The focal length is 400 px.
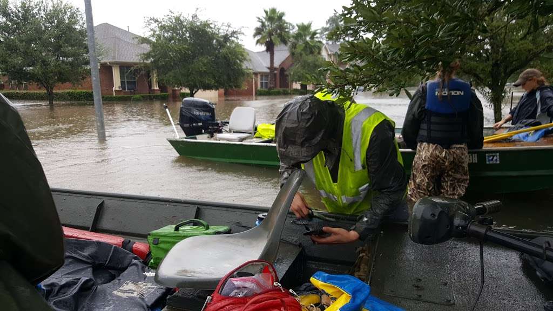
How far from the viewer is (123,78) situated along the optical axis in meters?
31.0

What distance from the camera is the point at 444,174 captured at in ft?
16.0

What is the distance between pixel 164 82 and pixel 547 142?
24227mm

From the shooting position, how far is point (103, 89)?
3081cm

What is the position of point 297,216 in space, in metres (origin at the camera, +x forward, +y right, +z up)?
(2.65, 0.14, -0.41)

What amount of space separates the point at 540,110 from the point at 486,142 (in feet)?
2.70

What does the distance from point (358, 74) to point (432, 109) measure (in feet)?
11.0

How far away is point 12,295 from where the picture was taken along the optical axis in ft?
2.97

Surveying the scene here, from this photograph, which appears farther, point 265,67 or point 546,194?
point 265,67

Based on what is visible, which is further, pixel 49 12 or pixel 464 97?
pixel 49 12

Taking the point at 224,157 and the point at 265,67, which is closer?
the point at 224,157

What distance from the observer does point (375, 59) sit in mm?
1637

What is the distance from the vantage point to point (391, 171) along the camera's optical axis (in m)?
2.23

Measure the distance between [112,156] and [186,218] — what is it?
27.4 ft

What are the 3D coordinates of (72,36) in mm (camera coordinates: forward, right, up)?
(25328, -13042, 7598)

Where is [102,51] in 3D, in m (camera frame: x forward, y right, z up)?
(26.66, -11.69, 6.98)

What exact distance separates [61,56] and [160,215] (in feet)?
86.2

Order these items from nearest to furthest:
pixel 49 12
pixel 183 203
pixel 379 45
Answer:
pixel 379 45, pixel 183 203, pixel 49 12

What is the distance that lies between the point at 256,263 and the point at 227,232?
1081 mm

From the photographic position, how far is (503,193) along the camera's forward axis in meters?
6.20

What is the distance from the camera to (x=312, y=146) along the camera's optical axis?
2.18 meters

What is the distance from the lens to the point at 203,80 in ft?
84.6

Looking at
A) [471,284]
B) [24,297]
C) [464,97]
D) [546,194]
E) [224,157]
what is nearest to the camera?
[24,297]
